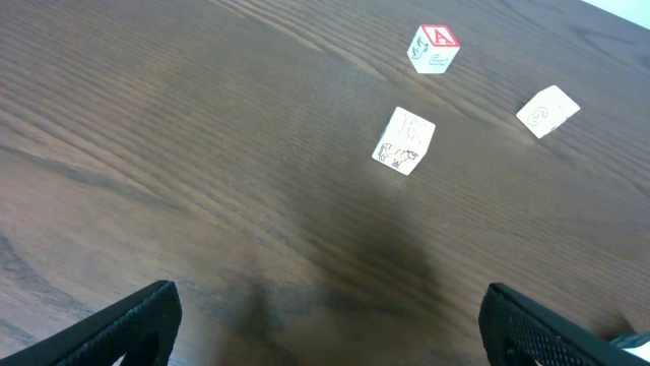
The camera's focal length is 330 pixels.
Query: which direction does the cube at (551, 107) need to be dragged to reach the block at (434, 47), right or left?
A) left
B) right
Result: A) left
Query: Given a maximum jaw aperture of 0.07m, is the block at (434, 47) too wide to be grasped between the jaws?
A) No
B) Yes
Result: A) No
Query: If the block at (434, 47) were slid to the cube at (551, 107), which way would it move in the image, down or up?
A) up
B) down
Result: B) down
